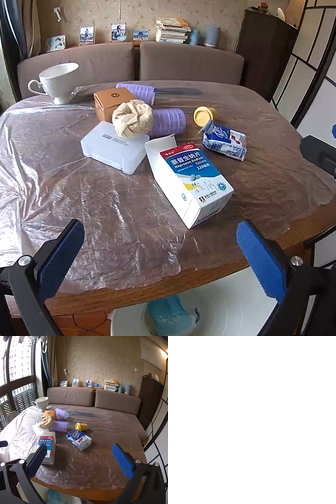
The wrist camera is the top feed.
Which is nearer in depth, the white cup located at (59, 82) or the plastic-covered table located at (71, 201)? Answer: The plastic-covered table
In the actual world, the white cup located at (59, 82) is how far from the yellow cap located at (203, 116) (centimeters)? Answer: ~26.0 cm
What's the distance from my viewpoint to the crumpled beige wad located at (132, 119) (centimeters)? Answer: ~20.7 cm
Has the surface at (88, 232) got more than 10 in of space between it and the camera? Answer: No
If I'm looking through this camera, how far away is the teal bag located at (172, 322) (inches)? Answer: ~12.4 in
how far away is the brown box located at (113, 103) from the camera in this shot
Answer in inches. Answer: ~9.5 in
